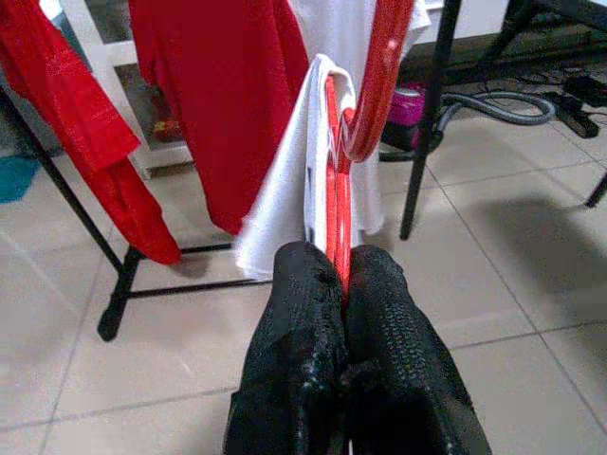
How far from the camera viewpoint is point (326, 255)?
8.3 cm

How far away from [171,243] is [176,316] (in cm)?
21.9

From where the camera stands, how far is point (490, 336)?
0.835 meters

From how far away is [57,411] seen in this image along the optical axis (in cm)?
82.6

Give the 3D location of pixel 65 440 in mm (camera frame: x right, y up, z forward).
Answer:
(-494, -450, 785)

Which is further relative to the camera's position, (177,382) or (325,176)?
(177,382)

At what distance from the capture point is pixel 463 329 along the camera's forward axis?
0.851 metres

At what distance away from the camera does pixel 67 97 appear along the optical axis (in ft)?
1.846

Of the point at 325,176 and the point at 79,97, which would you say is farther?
the point at 79,97

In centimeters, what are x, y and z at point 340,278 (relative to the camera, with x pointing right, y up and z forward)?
(0.8, -1.2, 8.1)

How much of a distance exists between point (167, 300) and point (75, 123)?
54.0 centimetres

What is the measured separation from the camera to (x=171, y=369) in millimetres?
862

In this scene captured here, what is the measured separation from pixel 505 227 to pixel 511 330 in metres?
0.304

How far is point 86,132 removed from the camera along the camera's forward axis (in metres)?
0.584

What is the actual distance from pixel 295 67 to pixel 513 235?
30.21 inches

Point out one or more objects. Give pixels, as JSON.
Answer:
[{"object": "red hanger", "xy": [338, 180]}]

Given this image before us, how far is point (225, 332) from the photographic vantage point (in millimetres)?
911
